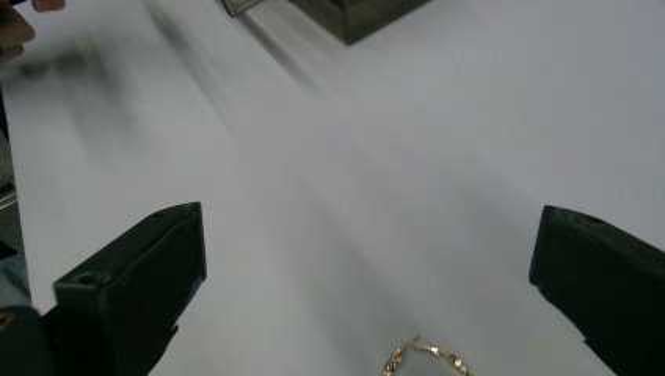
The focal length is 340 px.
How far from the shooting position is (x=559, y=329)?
6.29 inches

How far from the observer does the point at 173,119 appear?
27.5cm

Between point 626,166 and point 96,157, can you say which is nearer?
point 626,166

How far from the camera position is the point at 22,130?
294 mm

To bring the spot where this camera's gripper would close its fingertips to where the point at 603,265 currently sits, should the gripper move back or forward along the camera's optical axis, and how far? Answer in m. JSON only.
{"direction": "back", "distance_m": 0.044}

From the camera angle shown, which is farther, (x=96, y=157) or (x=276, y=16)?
(x=276, y=16)

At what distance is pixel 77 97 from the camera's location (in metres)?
0.308

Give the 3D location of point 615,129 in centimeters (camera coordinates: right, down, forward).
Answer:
(17.6, -3.6, 21.0)

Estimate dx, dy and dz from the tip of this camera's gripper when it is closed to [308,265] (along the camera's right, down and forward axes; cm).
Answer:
(-2.2, 3.8, 8.3)

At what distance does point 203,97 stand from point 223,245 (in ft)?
0.454

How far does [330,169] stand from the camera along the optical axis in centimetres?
22.7

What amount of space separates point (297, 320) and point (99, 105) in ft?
0.860

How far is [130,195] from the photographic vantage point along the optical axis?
241mm

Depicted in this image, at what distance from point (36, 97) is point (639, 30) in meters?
0.507

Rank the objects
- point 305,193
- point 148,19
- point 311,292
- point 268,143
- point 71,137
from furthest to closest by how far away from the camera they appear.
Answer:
1. point 148,19
2. point 71,137
3. point 268,143
4. point 305,193
5. point 311,292

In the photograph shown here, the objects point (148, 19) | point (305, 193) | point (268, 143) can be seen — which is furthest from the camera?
point (148, 19)

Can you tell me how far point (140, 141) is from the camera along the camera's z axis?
0.876 ft

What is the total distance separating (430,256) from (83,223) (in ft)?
0.759

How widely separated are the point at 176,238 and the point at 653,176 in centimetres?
24.5

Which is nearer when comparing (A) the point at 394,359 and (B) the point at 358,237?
(A) the point at 394,359

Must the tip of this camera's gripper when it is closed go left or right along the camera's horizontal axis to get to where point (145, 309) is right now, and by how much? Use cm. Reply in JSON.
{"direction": "left", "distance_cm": 4.5}

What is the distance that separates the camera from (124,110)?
0.950ft

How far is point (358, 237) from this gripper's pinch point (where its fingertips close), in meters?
0.090

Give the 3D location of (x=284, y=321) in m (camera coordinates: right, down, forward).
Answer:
(-0.025, 0.071, 0.181)

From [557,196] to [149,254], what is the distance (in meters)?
0.208

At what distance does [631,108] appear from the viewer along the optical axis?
8.50 inches

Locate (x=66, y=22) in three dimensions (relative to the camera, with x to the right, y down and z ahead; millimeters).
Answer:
(-298, -186, 380)
